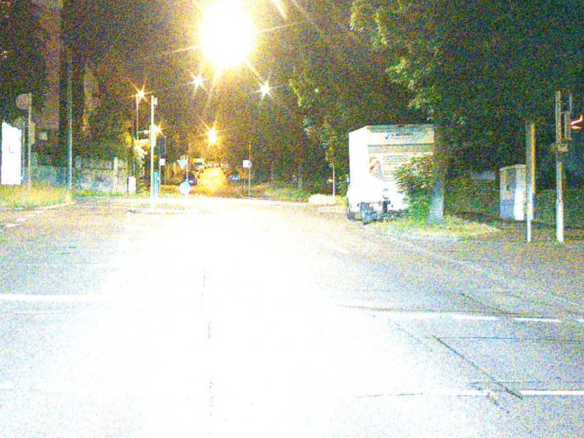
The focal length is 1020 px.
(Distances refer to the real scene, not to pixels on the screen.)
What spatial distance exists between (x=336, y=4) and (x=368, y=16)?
14.0 m

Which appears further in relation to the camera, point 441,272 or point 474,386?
point 441,272

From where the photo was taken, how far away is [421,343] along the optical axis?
9.68 m

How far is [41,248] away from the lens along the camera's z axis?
2030 cm

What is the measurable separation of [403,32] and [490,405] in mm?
20900

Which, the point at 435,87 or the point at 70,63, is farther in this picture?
the point at 70,63

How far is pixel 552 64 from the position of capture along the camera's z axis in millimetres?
26669

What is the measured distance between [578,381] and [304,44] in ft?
123

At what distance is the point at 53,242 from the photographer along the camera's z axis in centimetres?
2176

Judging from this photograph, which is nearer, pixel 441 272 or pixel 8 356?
pixel 8 356

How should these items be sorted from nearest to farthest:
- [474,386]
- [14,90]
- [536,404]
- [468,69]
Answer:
1. [536,404]
2. [474,386]
3. [468,69]
4. [14,90]

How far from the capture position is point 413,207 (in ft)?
96.8

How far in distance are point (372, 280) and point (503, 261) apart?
4.30m

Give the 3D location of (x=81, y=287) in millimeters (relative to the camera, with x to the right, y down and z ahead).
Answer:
(-2914, 899, 13969)

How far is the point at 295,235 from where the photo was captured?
26932 mm

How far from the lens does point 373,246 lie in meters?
23.8

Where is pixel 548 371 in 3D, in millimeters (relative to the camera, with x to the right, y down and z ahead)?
(2065, 1168, 8391)

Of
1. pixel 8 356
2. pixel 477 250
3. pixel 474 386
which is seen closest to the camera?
pixel 474 386

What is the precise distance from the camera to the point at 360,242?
24.6 metres

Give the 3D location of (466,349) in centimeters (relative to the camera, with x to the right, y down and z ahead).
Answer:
(158, 112, 937)

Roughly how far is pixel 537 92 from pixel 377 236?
541cm

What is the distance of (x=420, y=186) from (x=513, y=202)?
4.81 meters

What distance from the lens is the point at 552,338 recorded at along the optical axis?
10112mm
